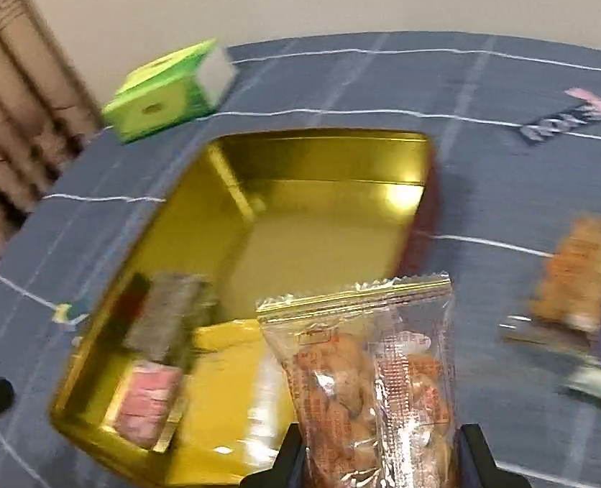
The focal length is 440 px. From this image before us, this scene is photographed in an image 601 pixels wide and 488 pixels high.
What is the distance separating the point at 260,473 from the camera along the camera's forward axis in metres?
0.09

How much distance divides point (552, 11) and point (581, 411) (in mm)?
397

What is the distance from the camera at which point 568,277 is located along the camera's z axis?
193mm

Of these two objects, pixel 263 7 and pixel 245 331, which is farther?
pixel 263 7

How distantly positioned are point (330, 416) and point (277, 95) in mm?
402

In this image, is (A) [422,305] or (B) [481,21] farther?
(B) [481,21]

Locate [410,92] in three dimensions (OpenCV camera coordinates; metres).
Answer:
(0.093, -0.140, 0.378)

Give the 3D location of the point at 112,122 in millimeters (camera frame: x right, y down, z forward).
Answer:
(-229, -152, 492)

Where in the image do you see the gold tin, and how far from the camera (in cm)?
[313, 152], 31.1 cm

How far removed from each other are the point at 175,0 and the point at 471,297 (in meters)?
0.62

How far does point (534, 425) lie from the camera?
0.17 metres

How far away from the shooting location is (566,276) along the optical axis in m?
0.20

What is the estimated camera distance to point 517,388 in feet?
0.61

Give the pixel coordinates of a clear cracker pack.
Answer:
(374,453)

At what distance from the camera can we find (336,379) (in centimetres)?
10.7

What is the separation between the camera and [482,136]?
0.31 m

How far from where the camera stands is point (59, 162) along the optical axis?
35.14 inches

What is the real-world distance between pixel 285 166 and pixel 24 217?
2.628 feet

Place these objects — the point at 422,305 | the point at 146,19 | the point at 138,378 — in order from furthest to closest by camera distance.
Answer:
the point at 146,19
the point at 138,378
the point at 422,305
